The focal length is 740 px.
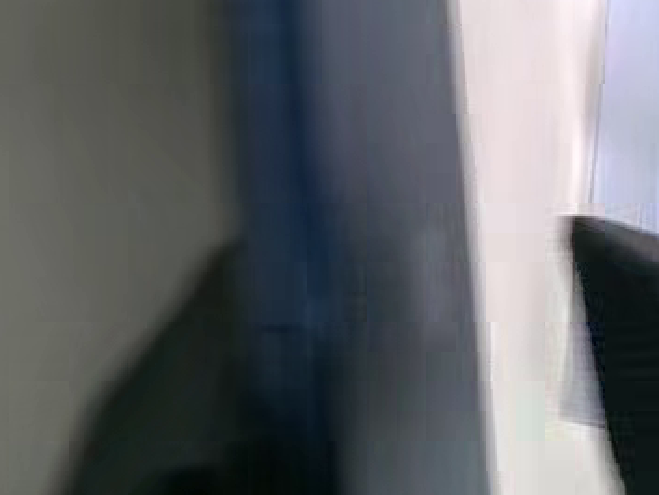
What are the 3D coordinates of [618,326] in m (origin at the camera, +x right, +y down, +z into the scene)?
(0.033, 0.009, 0.083)

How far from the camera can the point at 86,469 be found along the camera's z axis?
0.064 m

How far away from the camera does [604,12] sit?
0.663ft

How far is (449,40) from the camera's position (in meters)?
0.143

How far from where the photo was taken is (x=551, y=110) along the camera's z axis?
17.6 cm

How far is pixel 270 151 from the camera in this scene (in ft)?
0.227

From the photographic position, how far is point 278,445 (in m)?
0.068

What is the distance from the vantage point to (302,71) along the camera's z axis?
2.72 inches

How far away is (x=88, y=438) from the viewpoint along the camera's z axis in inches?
2.60

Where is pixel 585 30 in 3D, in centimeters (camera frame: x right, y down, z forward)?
(7.0, -5.9, 19.1)

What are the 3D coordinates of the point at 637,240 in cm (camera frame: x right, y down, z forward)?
(3.8, -0.1, 8.9)

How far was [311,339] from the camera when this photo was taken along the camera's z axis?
6.8cm
